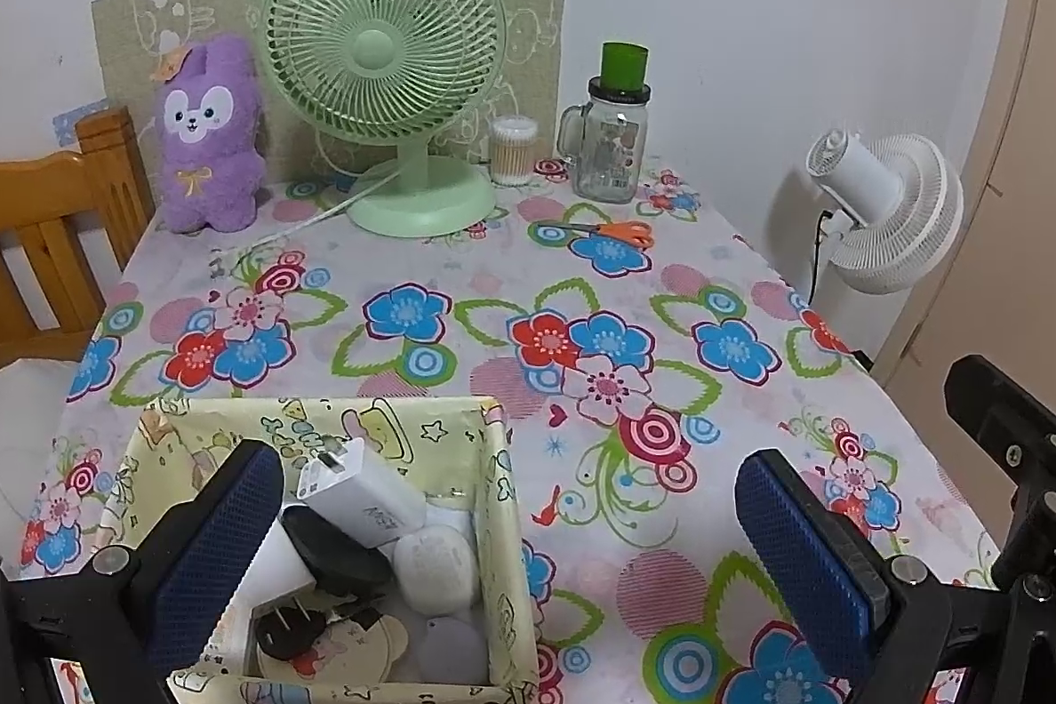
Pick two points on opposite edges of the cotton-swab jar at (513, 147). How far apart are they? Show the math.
Physical size ≈ 8.9 cm
Opposite edges: (513, 116), (513, 186)
Size in pixels = 186 − 116 = 70 px
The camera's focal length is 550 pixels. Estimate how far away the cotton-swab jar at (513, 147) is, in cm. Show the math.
Depth = focal length × physical size ÷ size in pixels = 550 × 8.9 ÷ 70 = 69.9 cm
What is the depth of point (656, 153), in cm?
79.4
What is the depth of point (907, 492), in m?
0.32
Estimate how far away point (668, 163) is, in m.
0.81
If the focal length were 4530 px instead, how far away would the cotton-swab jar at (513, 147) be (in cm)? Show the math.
Depth = focal length × physical size ÷ size in pixels = 4530 × 8.9 ÷ 70 = 576.0 cm
